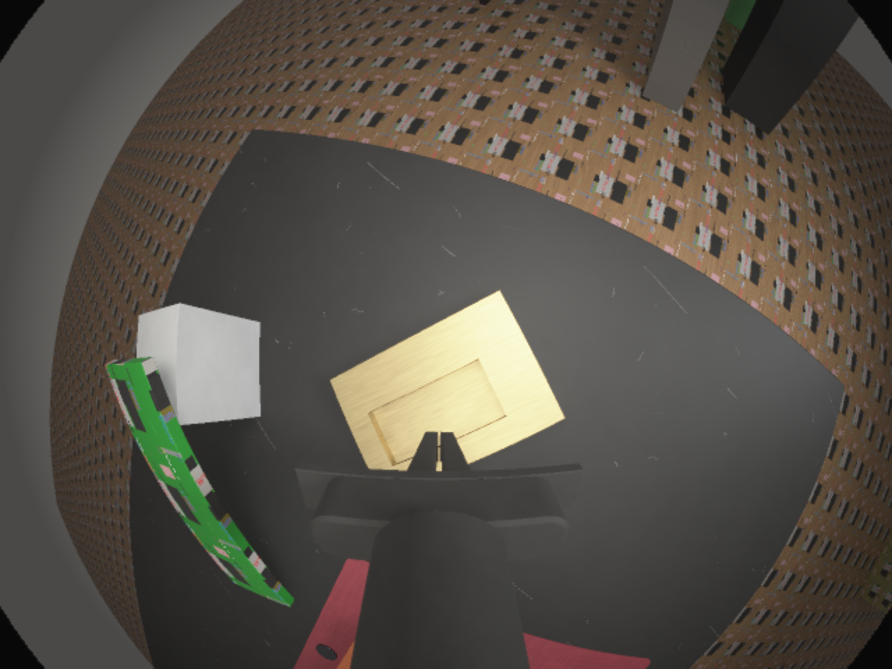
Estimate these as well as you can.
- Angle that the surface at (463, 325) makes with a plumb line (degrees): 90
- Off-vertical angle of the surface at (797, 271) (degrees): 90
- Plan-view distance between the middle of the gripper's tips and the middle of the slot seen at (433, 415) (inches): 0.5
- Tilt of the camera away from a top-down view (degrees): 13
